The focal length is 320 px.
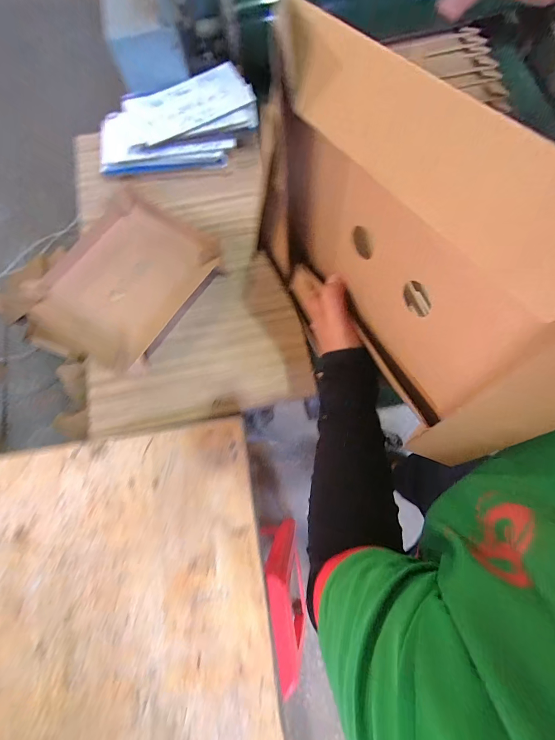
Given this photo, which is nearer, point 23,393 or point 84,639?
point 84,639

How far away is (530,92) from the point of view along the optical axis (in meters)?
0.754

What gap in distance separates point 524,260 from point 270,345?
0.480m

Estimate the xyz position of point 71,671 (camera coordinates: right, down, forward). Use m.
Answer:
(-0.313, 0.458, 0.484)

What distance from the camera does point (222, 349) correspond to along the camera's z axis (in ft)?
1.989

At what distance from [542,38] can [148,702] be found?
1669 mm

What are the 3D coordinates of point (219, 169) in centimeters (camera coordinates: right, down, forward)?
(-12.8, -44.2, 70.3)

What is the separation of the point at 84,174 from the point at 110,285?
29.7cm

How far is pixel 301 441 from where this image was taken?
1295 millimetres

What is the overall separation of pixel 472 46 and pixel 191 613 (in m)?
1.354

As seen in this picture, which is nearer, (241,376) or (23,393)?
(241,376)

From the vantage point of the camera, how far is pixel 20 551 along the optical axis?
526mm

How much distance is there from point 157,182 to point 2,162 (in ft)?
5.596

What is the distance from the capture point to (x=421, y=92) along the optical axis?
0.516 feet

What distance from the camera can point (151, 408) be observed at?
57.8cm

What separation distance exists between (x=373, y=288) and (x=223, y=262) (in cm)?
43.1

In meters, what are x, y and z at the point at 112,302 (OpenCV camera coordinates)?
(-0.326, -0.134, 0.631)

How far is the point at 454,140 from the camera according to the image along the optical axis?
0.155 meters

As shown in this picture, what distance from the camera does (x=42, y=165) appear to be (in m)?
1.740

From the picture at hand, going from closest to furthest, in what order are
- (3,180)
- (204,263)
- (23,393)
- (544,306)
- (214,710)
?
(544,306), (214,710), (204,263), (23,393), (3,180)

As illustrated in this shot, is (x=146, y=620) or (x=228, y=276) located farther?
(x=228, y=276)

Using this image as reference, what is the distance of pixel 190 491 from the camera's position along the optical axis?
0.528 meters

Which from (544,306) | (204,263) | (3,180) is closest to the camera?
(544,306)
